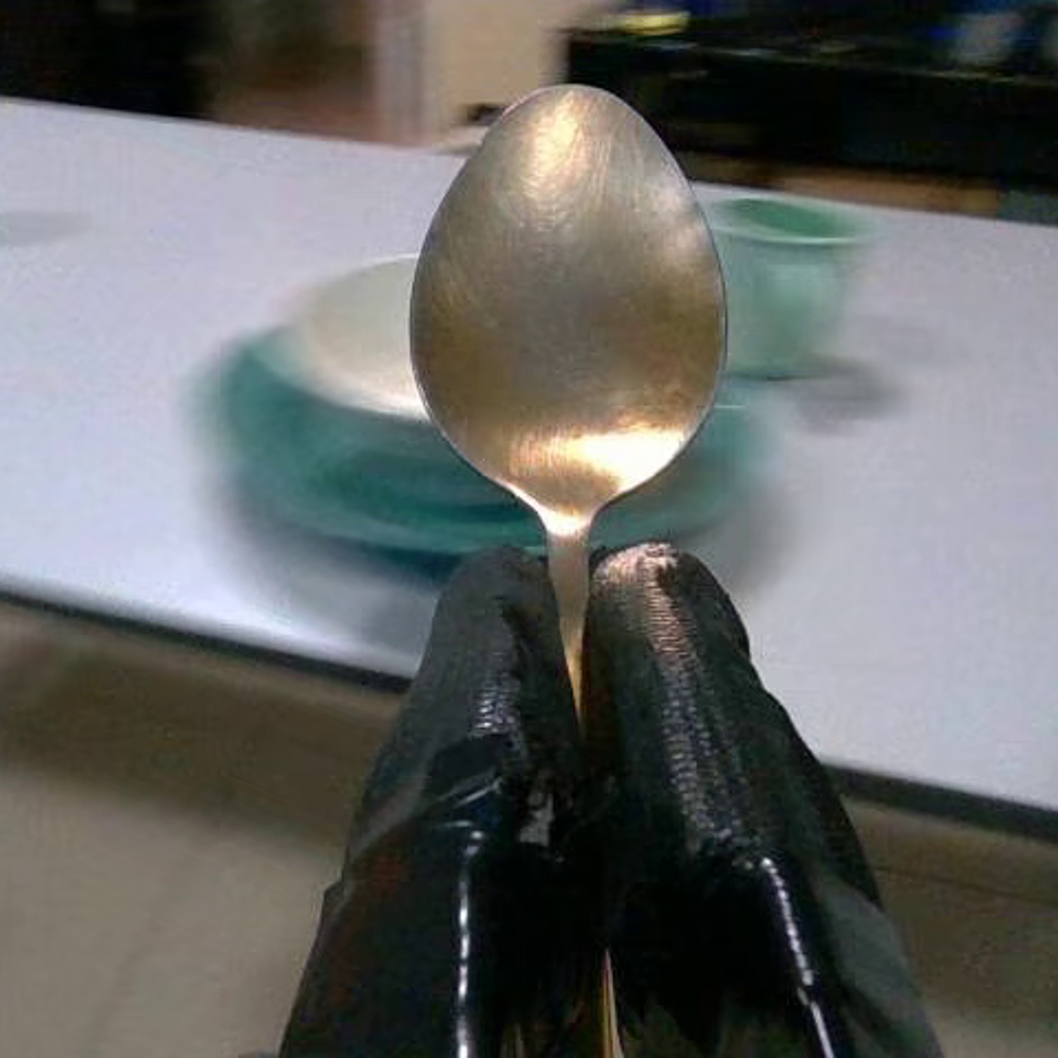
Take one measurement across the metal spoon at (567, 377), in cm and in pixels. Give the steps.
True span ≈ 4.4 cm
Edges: (410, 301), (691, 438)
Apparent span = √((691 − 410)² + (438 − 301)²) = 313 px
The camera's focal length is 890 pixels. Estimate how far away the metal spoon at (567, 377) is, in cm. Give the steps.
Distance from the camera = focal length × true span / apparent span = 890 × 4.4 / 313 = 12.5 cm
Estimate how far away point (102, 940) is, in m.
0.864
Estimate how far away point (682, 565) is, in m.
0.095
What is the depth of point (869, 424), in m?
0.422
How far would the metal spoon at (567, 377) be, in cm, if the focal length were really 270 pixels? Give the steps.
Distance from the camera = focal length × true span / apparent span = 270 × 4.4 / 313 = 3.8 cm
